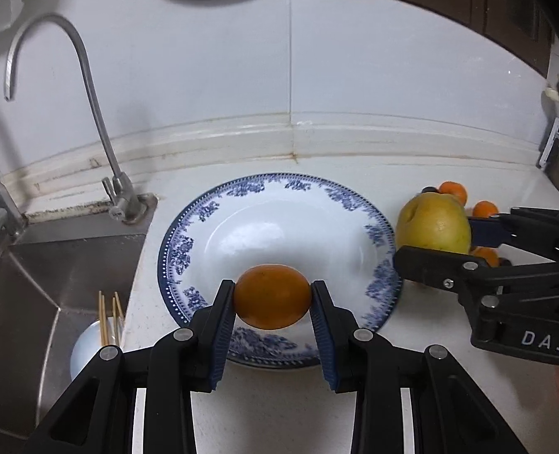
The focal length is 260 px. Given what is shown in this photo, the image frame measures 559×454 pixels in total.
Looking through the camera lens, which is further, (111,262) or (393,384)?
(111,262)

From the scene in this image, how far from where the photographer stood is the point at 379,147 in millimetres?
364

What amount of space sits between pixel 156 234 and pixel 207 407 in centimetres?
18.2

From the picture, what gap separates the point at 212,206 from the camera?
0.264 metres

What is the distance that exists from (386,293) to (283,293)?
118 mm

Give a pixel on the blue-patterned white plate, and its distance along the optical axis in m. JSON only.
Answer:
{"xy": [275, 231], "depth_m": 0.247}

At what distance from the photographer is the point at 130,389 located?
6.1 centimetres

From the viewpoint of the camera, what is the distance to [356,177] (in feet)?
1.064

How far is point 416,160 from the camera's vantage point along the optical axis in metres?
0.369

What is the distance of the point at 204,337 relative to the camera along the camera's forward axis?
0.260 ft

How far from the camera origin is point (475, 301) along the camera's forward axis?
0.270ft

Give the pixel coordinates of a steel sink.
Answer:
[27,280]

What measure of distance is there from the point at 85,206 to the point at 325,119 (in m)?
0.377

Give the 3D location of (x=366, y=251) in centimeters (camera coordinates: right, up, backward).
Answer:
(8.0, -2.2, -22.5)

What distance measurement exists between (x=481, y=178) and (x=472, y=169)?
29 mm

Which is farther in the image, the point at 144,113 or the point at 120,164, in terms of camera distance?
the point at 120,164

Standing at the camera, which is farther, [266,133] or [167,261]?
[266,133]

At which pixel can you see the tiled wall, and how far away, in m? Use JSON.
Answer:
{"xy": [317, 86], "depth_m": 0.304}

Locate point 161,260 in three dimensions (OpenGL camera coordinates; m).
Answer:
(-0.103, -0.030, -0.205)

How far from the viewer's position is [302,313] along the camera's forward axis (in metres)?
0.111
